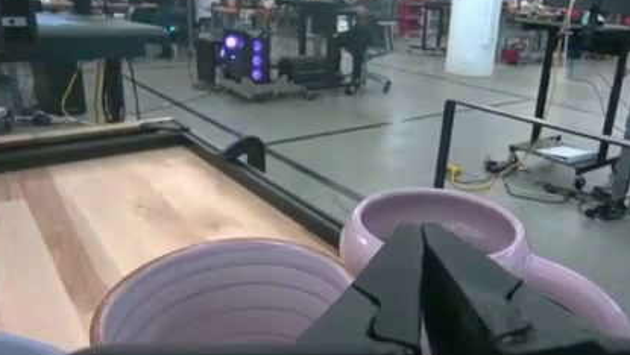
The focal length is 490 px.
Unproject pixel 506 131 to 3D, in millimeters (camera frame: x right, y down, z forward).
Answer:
(1618, -391, 4005)

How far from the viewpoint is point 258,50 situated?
4.816 meters

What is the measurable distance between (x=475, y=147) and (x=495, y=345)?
378.0cm

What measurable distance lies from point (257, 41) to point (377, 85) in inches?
57.62

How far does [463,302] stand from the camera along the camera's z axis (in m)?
0.069

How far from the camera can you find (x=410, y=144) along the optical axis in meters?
3.696

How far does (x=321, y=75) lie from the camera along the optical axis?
5054 millimetres

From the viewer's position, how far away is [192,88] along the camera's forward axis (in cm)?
520.6

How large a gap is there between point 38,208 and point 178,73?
5.381 metres

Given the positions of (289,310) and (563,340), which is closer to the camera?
(563,340)

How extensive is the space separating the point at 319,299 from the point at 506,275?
14.2 cm

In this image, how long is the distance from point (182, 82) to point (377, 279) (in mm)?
5642

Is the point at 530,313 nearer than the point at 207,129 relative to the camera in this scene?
Yes

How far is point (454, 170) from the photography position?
319.9 centimetres

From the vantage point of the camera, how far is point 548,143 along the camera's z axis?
3406 mm

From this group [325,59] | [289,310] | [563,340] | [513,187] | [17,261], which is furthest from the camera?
[325,59]

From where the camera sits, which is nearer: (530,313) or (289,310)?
(530,313)

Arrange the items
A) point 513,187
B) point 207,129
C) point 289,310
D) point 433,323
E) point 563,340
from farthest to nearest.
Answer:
point 207,129 > point 513,187 > point 289,310 > point 433,323 > point 563,340

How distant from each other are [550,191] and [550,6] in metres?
1.206

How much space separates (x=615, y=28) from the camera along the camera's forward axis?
270.8cm

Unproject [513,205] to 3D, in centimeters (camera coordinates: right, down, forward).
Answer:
(115.3, 16.3, 275.6)

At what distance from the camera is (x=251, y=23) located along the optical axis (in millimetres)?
5108

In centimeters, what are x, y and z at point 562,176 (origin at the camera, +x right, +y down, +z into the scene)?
(165.6, -0.4, 313.6)
